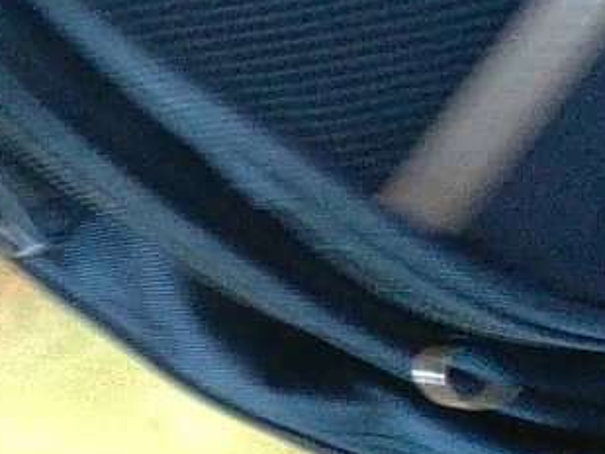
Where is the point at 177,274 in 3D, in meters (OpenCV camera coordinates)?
(-0.023, 0.009, 0.140)

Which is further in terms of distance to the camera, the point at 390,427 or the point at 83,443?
the point at 83,443

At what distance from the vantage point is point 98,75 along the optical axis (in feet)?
0.393

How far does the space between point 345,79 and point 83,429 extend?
0.130 m

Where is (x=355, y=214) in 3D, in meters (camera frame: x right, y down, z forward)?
(0.007, -0.002, 0.115)

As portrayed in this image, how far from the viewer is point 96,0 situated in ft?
0.372

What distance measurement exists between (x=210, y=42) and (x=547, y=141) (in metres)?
0.051

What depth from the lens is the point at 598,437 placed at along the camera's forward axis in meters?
0.128

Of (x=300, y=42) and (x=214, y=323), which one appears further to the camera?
(x=214, y=323)

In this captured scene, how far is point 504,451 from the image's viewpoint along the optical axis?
12.9 cm

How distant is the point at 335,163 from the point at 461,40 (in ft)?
0.087

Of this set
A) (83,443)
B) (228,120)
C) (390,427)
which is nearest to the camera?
(228,120)

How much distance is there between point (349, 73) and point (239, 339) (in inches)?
2.05

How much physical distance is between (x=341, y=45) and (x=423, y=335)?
47mm

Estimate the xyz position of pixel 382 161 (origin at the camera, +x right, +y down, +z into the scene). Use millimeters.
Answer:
(11, -9, 115)

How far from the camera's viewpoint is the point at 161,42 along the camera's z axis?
0.370 ft

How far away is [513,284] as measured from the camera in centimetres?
11.5

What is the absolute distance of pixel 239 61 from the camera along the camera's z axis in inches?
4.49

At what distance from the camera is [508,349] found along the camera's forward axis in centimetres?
12.5

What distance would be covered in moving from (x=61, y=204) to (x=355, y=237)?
60 mm

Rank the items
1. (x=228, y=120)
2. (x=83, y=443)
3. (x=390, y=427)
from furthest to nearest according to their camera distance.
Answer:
(x=83, y=443)
(x=390, y=427)
(x=228, y=120)

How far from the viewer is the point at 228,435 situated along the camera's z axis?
7.66 inches

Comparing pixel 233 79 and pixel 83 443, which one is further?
pixel 83 443
